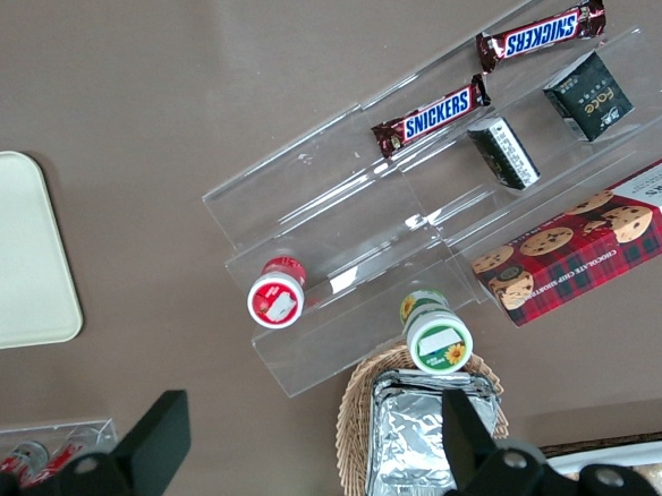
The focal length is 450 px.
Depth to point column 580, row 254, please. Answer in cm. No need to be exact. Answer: approximately 38 cm
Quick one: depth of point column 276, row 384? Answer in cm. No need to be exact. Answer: approximately 65 cm
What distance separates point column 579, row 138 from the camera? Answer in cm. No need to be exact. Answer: approximately 49 cm
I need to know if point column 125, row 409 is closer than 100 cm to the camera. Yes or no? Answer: yes
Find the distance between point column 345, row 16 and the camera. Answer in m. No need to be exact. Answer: approximately 0.52 m
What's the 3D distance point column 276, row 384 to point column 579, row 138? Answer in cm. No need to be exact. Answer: approximately 50 cm
